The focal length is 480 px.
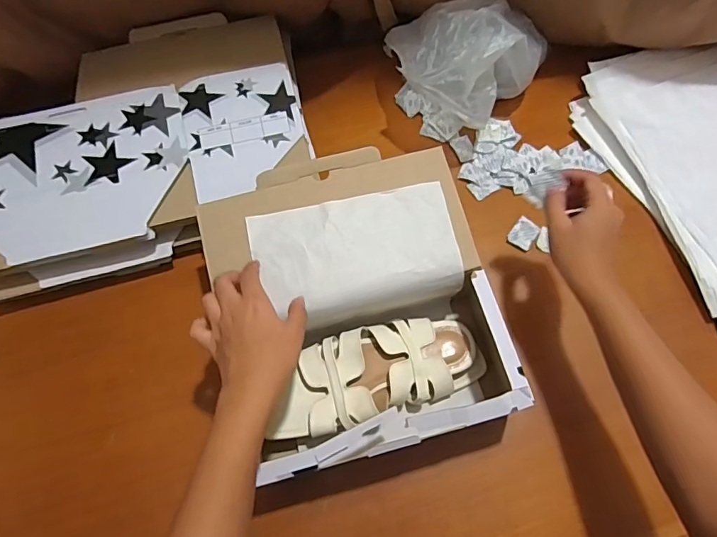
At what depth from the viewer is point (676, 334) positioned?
1.961ft

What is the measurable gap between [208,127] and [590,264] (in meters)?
0.465

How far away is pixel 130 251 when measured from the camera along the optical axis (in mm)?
594

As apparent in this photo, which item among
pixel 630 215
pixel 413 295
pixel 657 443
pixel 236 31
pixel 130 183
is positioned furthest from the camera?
pixel 236 31

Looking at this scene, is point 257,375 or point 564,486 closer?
point 257,375

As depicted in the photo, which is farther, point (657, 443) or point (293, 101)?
point (293, 101)

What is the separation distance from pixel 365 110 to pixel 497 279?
325 millimetres

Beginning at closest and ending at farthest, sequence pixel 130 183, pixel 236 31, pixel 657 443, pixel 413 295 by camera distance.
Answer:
pixel 657 443 → pixel 413 295 → pixel 130 183 → pixel 236 31

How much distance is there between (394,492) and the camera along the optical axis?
1.717 ft

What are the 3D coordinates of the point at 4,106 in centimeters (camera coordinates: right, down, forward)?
(-50.8, -23.3, 70.1)

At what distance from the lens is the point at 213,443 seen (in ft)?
1.193

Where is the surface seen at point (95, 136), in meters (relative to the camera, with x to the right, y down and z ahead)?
(-0.325, -0.163, 0.600)

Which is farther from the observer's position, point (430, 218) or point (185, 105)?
point (185, 105)

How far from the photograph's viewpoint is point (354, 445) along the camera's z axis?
45.3 cm

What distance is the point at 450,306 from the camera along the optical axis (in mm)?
583

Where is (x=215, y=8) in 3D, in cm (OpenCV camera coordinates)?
(-20.5, -37.5, 69.5)

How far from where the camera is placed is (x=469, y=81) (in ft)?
1.948

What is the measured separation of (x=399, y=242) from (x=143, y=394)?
35.3 cm

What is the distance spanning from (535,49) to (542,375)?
445mm

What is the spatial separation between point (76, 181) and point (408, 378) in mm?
454

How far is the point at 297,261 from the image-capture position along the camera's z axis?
497 millimetres

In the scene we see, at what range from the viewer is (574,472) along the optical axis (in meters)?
0.532

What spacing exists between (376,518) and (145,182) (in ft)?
1.528
